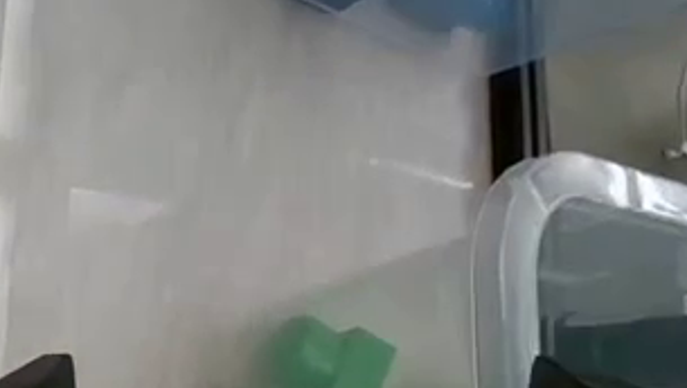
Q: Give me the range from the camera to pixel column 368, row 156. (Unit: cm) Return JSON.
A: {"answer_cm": 35.3}
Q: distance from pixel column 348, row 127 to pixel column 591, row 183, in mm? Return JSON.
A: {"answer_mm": 182}
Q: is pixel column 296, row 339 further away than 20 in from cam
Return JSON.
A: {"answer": false}
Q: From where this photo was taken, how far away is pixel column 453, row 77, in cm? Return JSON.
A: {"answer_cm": 40.7}
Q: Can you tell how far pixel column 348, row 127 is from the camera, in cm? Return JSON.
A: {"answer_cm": 34.9}
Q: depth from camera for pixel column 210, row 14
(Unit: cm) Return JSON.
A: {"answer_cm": 31.1}
